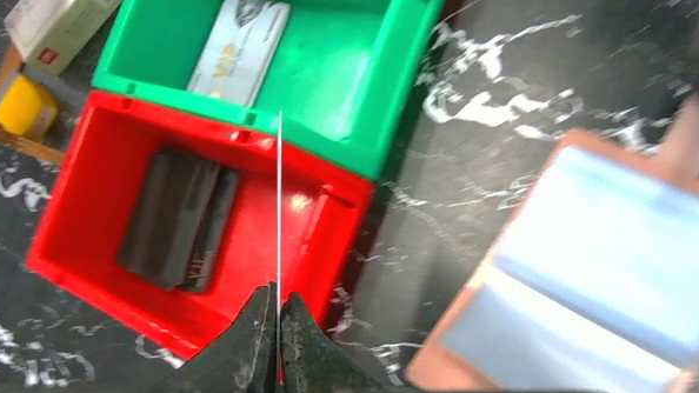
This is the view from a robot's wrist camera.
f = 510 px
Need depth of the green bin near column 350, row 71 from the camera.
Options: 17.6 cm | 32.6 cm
32.6 cm
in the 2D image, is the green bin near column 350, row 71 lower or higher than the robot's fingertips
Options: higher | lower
higher
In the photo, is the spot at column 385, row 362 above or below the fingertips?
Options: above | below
below
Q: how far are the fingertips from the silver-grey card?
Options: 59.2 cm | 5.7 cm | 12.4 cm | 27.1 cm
27.1 cm
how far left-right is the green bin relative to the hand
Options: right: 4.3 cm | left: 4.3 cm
right: 4.3 cm
